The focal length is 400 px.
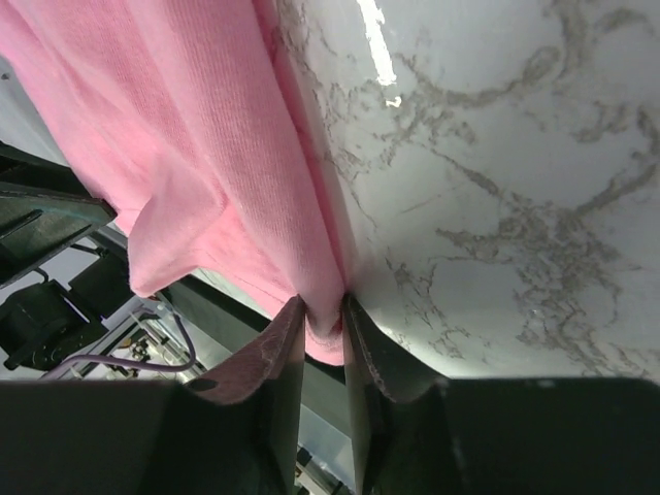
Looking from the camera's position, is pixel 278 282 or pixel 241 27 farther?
pixel 278 282

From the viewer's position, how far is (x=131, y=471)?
0.03 m

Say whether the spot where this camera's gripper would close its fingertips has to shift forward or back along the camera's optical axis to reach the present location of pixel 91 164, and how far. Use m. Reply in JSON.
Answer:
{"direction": "forward", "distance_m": 0.059}

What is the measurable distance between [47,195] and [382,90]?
0.22 meters

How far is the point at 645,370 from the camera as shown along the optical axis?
0.260 ft

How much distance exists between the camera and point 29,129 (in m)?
0.34

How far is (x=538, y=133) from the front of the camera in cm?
6.0

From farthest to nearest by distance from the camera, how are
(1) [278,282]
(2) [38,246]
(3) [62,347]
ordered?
1. (3) [62,347]
2. (2) [38,246]
3. (1) [278,282]

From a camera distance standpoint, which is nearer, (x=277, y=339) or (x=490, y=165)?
(x=490, y=165)

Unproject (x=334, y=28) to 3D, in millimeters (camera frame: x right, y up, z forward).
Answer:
(1, 39, 70)

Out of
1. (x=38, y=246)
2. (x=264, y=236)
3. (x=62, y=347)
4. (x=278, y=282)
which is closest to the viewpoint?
(x=264, y=236)

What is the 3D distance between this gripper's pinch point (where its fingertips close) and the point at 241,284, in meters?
0.06

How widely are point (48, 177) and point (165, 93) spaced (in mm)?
185

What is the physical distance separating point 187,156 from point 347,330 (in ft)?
0.23

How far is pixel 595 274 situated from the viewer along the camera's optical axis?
0.07 metres

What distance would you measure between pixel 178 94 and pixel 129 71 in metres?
0.03

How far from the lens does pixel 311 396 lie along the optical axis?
1.030ft

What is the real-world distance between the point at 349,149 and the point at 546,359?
0.228ft

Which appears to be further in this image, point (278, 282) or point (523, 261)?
point (278, 282)

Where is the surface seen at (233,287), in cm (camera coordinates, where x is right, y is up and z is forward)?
(-5.9, -2.4, 25.3)

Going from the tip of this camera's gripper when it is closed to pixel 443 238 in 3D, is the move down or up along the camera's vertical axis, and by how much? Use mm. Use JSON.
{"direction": "up", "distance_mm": 23}

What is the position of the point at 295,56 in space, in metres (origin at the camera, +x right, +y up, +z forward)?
(-0.007, 0.039, 0.081)

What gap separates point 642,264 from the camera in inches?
2.51

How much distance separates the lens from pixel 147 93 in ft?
0.37

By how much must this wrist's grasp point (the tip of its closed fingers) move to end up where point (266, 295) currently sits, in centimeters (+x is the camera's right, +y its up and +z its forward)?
(-2.7, -0.1, 3.8)

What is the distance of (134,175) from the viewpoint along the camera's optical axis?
184 mm
